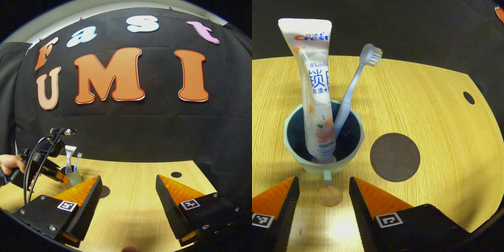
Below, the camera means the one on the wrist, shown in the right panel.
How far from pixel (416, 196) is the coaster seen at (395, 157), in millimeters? 93
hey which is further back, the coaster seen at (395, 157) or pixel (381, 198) coaster seen at (395, 157)
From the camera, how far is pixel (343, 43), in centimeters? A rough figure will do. 30
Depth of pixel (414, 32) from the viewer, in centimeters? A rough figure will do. 30
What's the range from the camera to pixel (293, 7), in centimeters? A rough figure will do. 16
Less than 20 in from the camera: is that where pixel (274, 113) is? Yes.
